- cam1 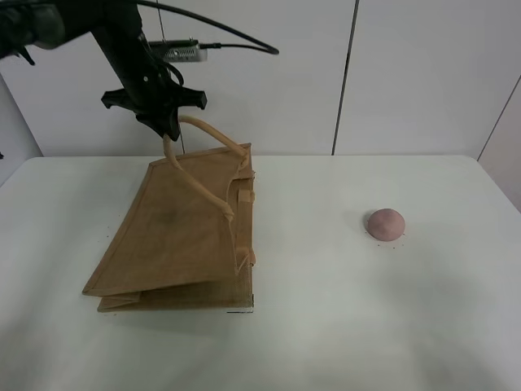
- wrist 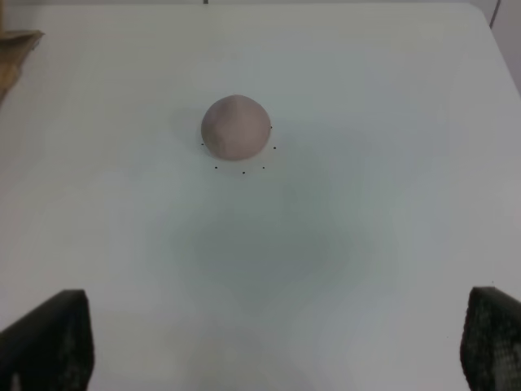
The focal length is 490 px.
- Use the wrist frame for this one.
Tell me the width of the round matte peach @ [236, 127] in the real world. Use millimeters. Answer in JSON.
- {"estimate_mm": 71}
